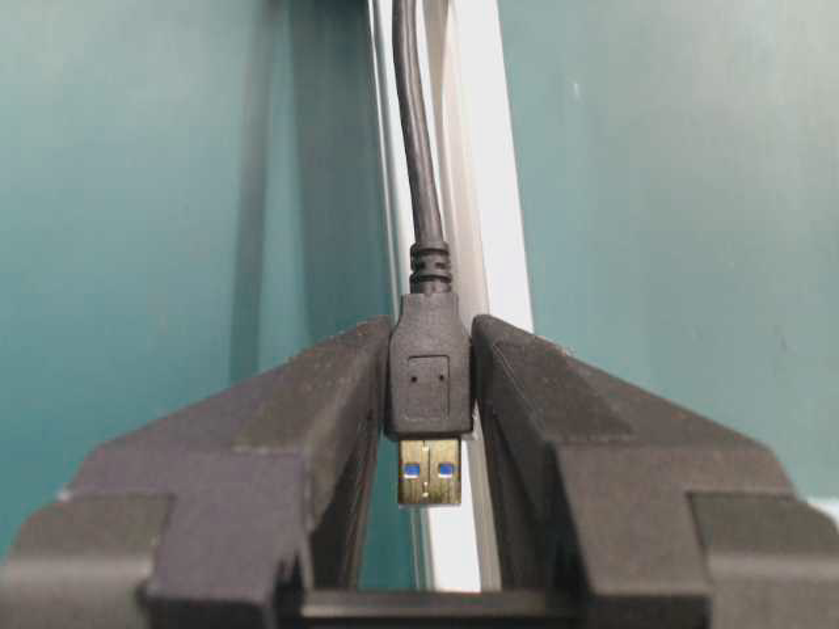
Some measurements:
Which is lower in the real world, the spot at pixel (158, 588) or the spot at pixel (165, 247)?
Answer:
The spot at pixel (165, 247).
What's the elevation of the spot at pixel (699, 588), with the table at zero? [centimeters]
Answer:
15.8 cm.
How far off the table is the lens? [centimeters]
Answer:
21.2 cm.
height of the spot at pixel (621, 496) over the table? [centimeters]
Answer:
15.1 cm.
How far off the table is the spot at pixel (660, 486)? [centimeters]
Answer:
15.1 cm.
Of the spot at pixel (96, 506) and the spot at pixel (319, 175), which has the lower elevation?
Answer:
The spot at pixel (319, 175).
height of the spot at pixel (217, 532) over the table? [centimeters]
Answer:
15.1 cm.
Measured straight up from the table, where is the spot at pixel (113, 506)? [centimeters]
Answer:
14.8 cm.
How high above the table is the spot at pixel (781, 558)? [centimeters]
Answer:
15.8 cm.
